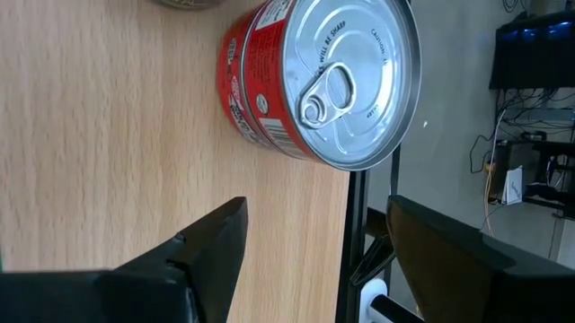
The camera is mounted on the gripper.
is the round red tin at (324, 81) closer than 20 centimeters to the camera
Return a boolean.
true

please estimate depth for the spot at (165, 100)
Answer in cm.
about 15 centimeters

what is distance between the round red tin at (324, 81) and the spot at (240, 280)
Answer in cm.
about 14 centimeters

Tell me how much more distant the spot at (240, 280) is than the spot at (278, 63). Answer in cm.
about 8 centimeters

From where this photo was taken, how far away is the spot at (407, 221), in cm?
about 9 centimeters

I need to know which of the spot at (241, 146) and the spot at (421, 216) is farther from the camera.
the spot at (241, 146)

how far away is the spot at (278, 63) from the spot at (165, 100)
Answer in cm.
about 7 centimeters

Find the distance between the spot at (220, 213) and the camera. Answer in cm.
about 9 centimeters

